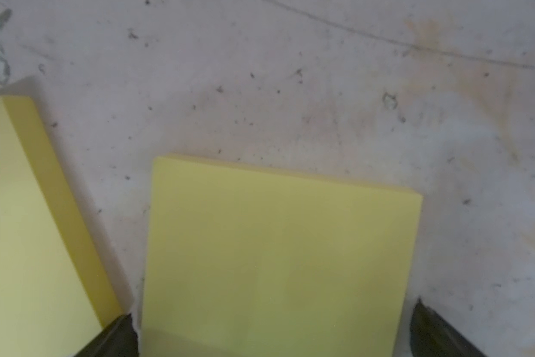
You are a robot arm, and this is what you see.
Is the fingertip distance to the yellow sticky note at column 279, row 254 shorter than 58 mm? Answer yes or no.
=> Yes
